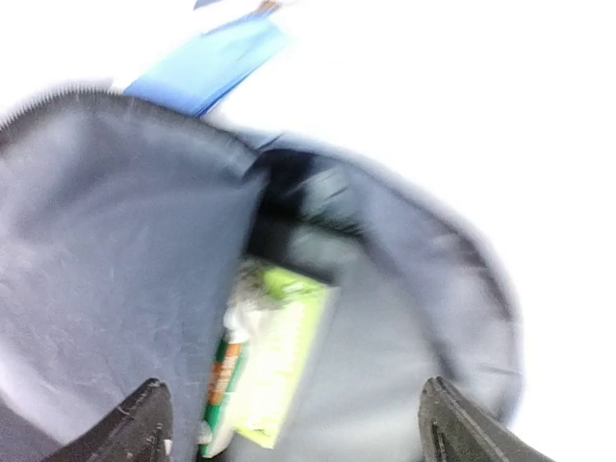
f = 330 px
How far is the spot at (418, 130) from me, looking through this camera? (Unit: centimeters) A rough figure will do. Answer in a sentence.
In this image, the depth of the spot at (418, 130) is roughly 26 cm.
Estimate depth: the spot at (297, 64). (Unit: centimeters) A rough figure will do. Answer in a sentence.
The camera sees the spot at (297, 64) at a depth of 33 cm.
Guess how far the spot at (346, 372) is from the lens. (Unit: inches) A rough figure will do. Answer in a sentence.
Looking through the camera, the spot at (346, 372) is about 8 in away.
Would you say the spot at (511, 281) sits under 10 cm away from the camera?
nope
